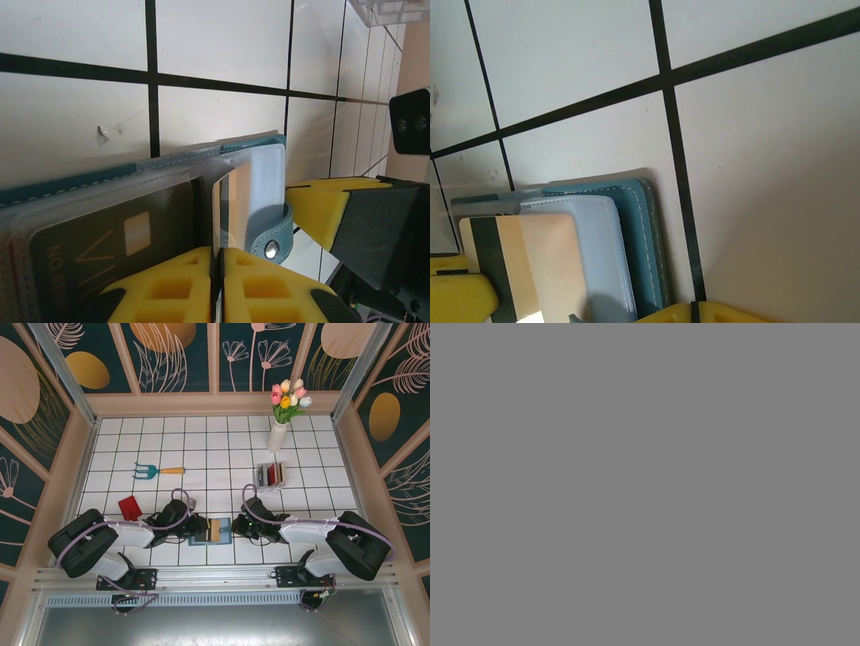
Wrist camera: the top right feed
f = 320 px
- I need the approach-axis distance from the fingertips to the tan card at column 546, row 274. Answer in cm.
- That'd be 2.8 cm.
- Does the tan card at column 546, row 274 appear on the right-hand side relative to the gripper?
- No
